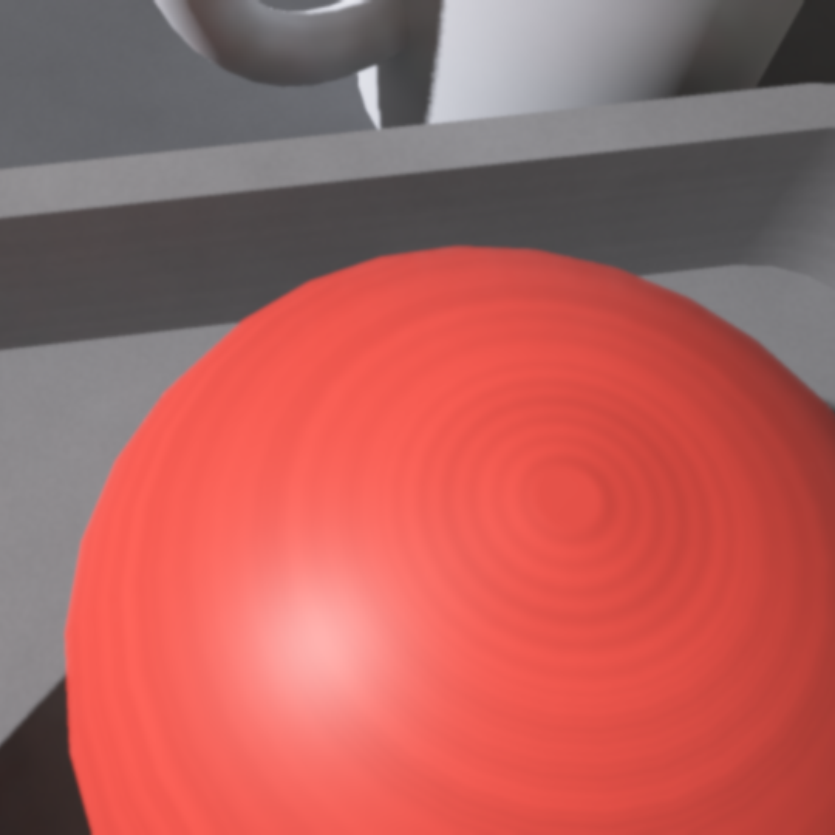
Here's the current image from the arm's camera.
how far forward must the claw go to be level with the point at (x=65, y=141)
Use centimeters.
8.2 cm forward.
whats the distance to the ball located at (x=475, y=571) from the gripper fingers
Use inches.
Roughly 2.2 in.
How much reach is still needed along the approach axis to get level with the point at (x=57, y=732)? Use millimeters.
8 mm.
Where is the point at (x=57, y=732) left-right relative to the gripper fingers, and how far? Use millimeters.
40 mm to the left, approximately.
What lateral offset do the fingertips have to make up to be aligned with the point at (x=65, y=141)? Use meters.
Probably 0.052 m to the left.
